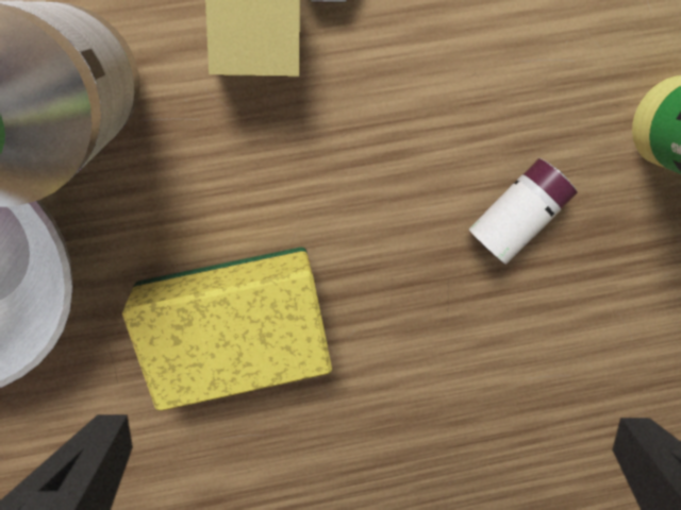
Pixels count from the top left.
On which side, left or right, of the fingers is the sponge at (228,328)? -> left
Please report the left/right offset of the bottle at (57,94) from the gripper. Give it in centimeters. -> 8.8 cm left
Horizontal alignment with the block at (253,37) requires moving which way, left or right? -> left
